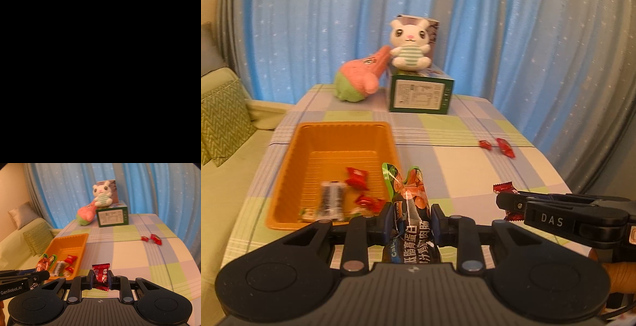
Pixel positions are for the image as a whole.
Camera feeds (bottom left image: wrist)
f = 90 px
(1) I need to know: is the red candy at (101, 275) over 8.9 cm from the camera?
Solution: Yes
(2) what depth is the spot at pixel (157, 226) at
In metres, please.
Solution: Depth: 0.523 m.
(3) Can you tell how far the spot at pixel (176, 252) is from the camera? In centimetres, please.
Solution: About 32.9 cm from the camera.
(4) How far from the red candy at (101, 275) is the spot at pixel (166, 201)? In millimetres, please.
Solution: Estimated: 926 mm.
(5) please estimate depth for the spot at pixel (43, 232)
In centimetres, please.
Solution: Roughly 115.7 cm from the viewpoint.
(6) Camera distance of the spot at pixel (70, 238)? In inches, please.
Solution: 19.1 in or so.
